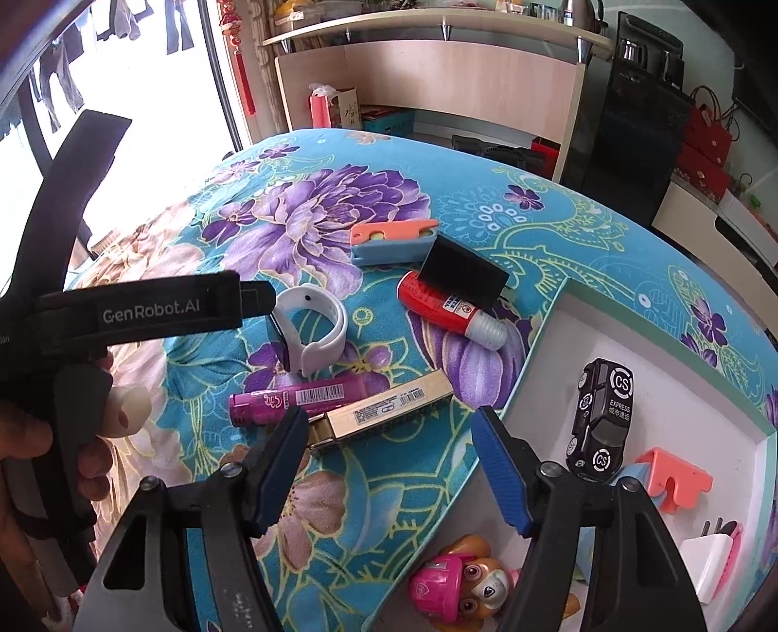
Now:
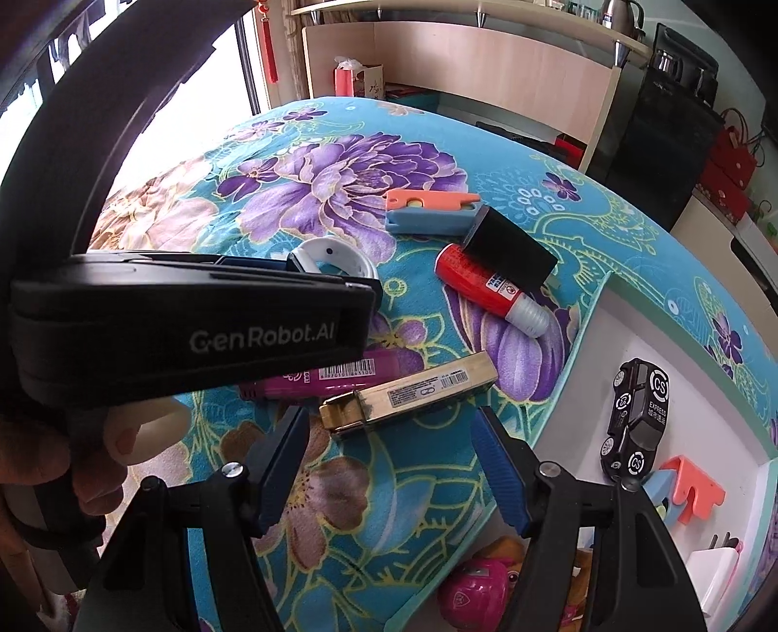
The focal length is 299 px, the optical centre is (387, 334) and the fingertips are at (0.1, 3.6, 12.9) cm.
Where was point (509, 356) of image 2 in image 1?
[470, 370]
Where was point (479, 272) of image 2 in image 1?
[436, 295]
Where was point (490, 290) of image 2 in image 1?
[447, 312]
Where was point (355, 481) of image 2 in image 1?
[333, 491]
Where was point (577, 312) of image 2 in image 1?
[539, 320]
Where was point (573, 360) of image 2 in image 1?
[524, 370]
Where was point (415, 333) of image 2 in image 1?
[381, 358]
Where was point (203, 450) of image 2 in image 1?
[204, 472]
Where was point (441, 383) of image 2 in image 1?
[400, 401]
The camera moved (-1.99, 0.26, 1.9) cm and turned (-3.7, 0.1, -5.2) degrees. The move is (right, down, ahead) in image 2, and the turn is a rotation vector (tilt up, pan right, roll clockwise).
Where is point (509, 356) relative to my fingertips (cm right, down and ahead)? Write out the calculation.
Match in image 1: (470, 370)
Lens distortion: too large to triangulate
Estimated depth: about 15.6 cm
Right of the camera: about 6.8 cm
Down from the camera: about 1.2 cm
Offset = (right, down, depth) - fingertips = (6.8, 1.2, 15.6) - (0.1, 3.6, 12.9) = (6.7, -2.4, 2.7) cm
Between the fingers? no
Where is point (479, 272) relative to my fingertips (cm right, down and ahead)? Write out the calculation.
Match in image 1: (436, 295)
Lens distortion: too large to triangulate
Estimated depth: about 16.3 cm
Right of the camera: about 5.3 cm
Down from the camera: about -3.6 cm
Offset = (right, down, depth) - fingertips = (5.3, -3.6, 16.3) - (0.1, 3.6, 12.9) = (5.2, -7.2, 3.4) cm
Between the fingers? no
